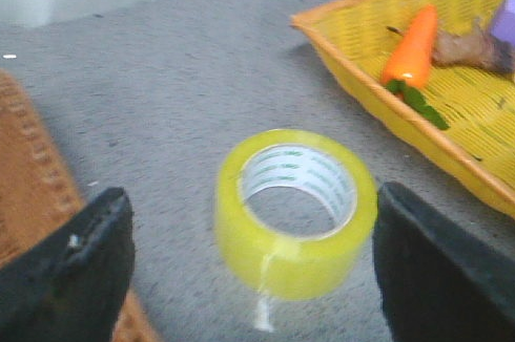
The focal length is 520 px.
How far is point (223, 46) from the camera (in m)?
0.531
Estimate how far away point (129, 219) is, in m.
0.109
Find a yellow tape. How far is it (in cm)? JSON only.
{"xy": [290, 266], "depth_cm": 32.2}
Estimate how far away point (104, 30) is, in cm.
52.5
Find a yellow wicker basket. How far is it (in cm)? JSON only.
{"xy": [512, 146], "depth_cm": 46.3}
